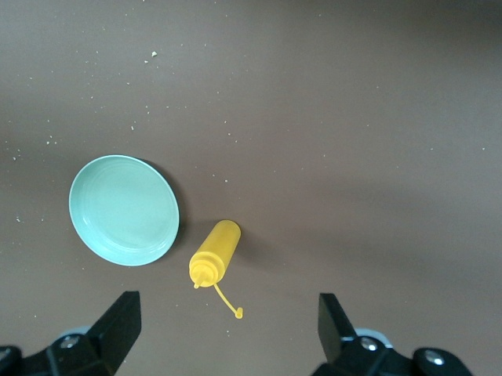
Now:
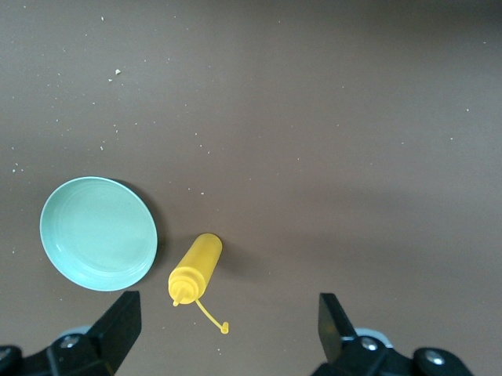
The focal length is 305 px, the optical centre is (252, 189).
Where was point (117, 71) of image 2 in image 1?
[153, 53]
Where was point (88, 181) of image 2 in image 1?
[117, 159]
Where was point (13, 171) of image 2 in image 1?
[47, 143]
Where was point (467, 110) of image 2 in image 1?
out of view
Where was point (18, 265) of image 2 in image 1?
[46, 232]
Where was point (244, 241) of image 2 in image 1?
[262, 231]
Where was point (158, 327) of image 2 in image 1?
[172, 304]
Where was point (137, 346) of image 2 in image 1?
[151, 320]
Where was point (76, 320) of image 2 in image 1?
[95, 292]
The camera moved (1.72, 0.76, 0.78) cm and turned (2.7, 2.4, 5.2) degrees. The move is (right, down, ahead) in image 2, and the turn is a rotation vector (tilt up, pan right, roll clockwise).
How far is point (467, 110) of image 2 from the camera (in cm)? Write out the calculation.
Match in image 1: out of view, so can't triangulate
Depth by eye ≈ 44.7 cm
